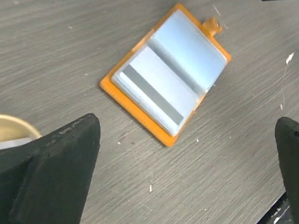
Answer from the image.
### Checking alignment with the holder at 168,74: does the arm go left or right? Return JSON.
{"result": "left"}

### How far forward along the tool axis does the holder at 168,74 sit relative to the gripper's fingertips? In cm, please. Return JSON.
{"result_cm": 14.9}

